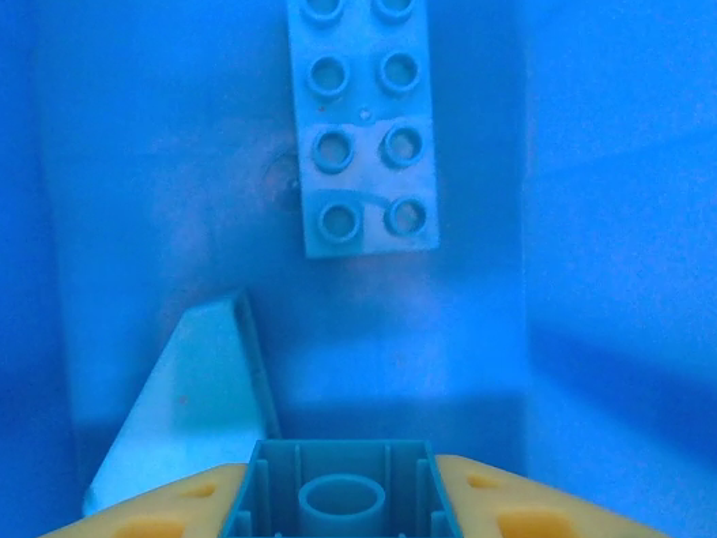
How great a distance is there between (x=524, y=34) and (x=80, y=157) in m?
0.117

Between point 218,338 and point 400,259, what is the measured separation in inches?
2.18

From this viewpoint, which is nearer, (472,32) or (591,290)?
(591,290)

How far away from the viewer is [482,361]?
0.481 feet

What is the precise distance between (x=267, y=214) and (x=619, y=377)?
0.090 m

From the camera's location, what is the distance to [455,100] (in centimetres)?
14.1

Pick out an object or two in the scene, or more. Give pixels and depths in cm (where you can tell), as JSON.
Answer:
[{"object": "light blue studded brick", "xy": [362, 112], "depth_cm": 12.2}, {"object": "blue lego", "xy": [340, 511]}, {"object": "pale wedge", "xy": [189, 402], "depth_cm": 10.8}]

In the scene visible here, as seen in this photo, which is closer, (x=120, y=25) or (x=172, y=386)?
(x=172, y=386)

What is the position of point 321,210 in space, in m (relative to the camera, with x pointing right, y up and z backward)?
(-0.008, 0.013, -0.119)

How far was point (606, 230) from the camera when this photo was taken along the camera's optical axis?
0.368ft

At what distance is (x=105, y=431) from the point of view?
0.137 m

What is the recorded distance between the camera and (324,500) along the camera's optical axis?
8.8cm

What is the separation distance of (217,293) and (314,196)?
0.040m

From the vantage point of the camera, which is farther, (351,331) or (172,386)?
(351,331)

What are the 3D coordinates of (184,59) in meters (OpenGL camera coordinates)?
(-0.044, 0.053, -0.134)

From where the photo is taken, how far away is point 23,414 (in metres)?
0.113

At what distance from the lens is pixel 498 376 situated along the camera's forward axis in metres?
0.147

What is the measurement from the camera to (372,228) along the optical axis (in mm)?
123
